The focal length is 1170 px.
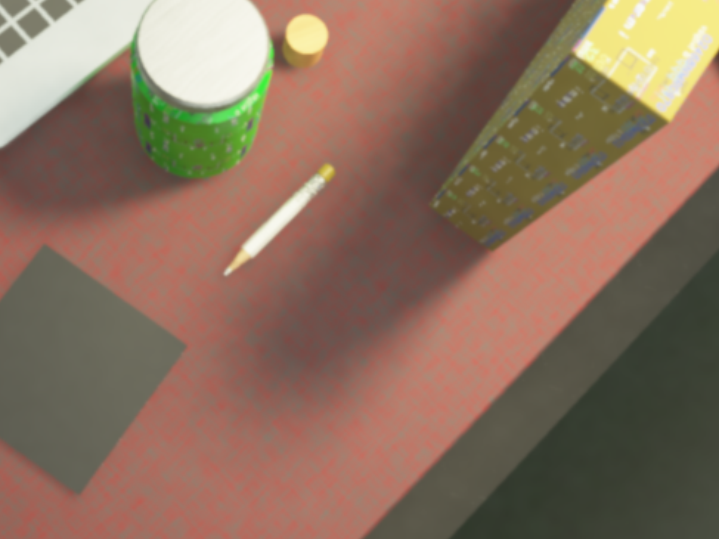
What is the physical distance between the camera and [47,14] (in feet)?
2.413

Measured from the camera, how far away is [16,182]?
72.6cm

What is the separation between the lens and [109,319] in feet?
2.352

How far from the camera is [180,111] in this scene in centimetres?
62.4

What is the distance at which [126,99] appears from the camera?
0.747m

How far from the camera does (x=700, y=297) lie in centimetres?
143.7

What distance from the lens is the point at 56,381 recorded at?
70.5cm

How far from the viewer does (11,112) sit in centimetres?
72.1

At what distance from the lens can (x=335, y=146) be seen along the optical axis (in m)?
0.764
